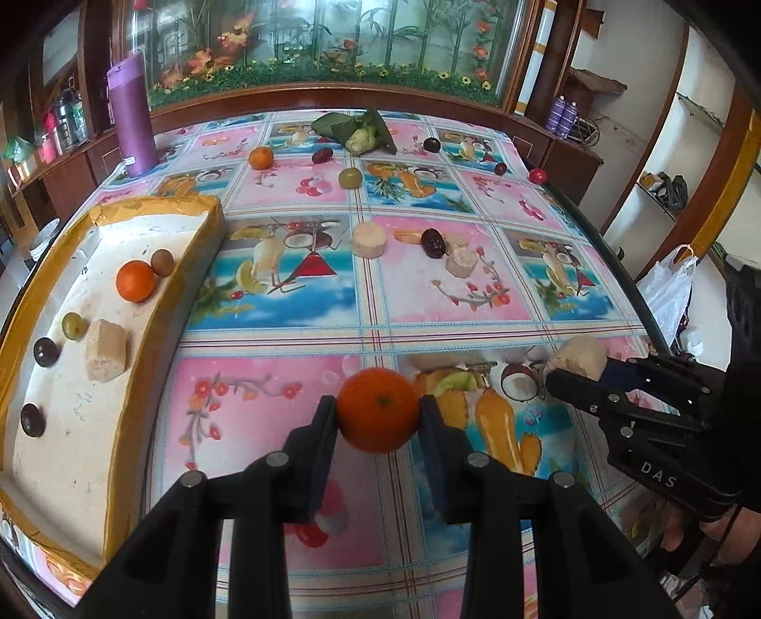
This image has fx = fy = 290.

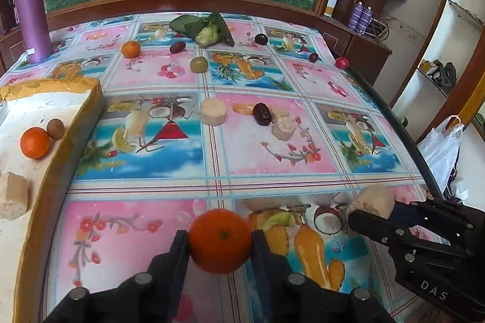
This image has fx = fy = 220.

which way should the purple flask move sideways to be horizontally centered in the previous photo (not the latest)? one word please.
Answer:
left
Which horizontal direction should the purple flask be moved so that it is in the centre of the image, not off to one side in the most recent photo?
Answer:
left
